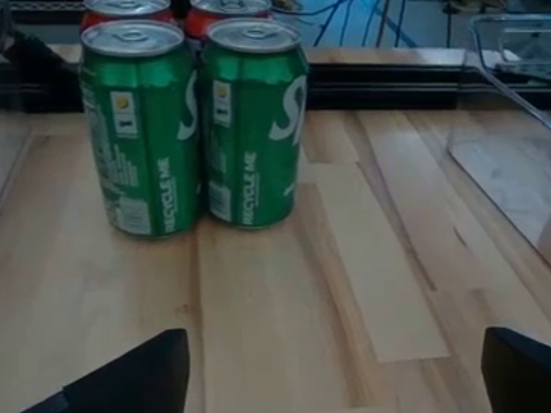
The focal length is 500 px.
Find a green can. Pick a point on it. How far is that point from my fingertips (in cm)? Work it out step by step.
Where the fingertips would meet: pixel (326, 348), depth ~ 10.9 cm
Green can: pixel (137, 64), depth ~ 25.4 cm
Ahead = object depth - fingertip depth = 25.4 - 10.9 = 14.5 cm
Right of the fingertips ~ -8.3 cm
Down from the fingertips ~ -12.1 cm
Distance = sqrt(ahead**2 + right**2 + down**2) = sqrt(14.5**2 + (-8.3)**2 + (-12.1)**2) = 20.6 cm
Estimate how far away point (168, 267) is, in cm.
31.2
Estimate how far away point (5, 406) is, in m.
0.233
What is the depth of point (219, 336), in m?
0.273
